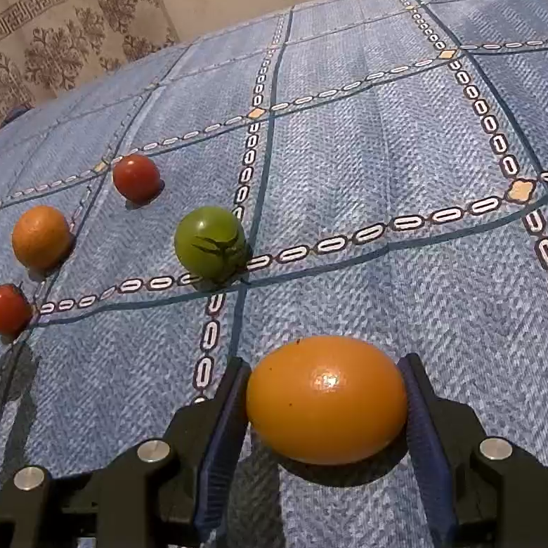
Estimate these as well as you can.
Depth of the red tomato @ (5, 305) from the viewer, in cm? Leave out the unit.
18.3
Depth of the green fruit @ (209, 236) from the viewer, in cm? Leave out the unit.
16.4
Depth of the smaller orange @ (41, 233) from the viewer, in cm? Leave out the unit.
20.8
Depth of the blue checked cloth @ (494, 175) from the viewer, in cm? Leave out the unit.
16.9
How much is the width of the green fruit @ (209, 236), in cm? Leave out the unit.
2.9
